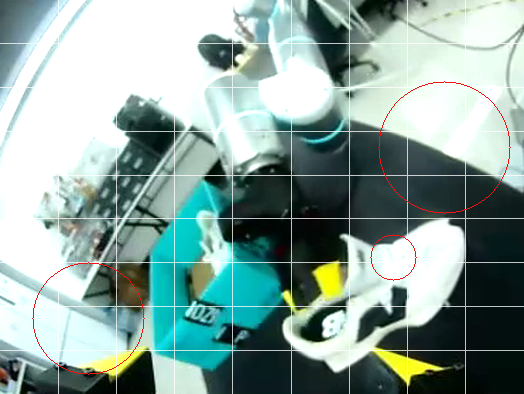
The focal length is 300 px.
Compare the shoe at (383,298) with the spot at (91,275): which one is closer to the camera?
shoe at (383,298)
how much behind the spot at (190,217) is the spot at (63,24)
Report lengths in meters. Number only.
1.24
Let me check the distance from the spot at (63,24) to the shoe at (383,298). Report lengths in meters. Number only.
3.34
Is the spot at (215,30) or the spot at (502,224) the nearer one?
spot at (502,224)
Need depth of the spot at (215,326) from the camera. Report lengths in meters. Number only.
0.54
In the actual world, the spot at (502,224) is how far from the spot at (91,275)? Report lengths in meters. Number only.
3.63
